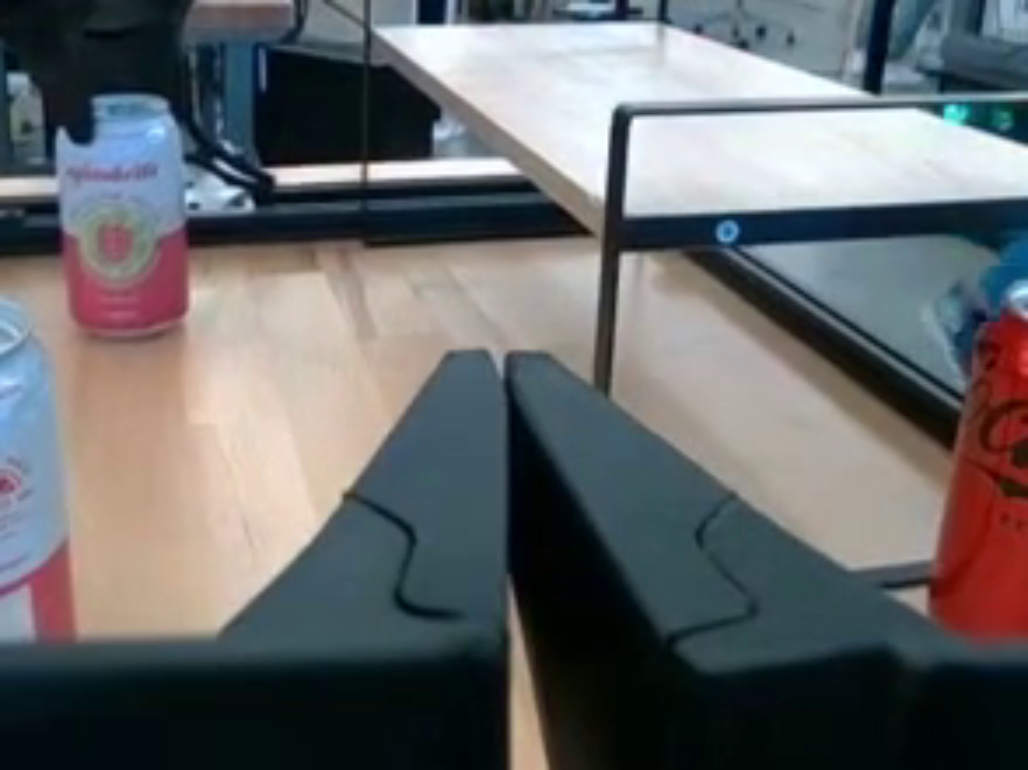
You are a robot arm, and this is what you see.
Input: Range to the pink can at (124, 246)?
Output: About 58.6 centimetres from the camera.
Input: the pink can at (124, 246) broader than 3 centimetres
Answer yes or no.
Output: yes
